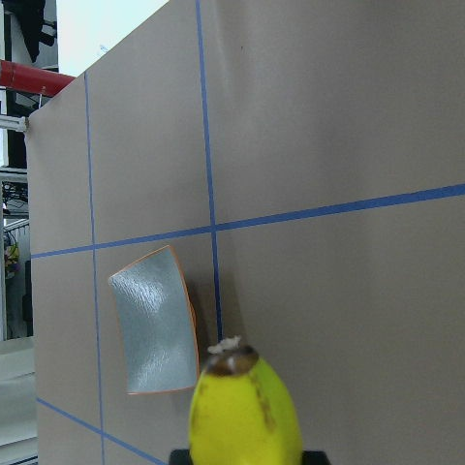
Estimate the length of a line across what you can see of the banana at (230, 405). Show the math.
True size ≈ 3.2 cm
Edges: (191, 405), (293, 405)
Size in the image = 293 - 191 = 102 px
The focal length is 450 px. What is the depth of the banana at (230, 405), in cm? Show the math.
Depth = focal length × true size / size in the image = 450 × 3.2 / 102 = 14.1 cm
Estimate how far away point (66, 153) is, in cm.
109.7
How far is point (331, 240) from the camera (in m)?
0.522
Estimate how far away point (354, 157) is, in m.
0.499
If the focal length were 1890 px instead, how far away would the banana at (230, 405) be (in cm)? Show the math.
Depth = focal length × true size / size in the image = 1890 × 3.2 / 102 = 59.3 cm
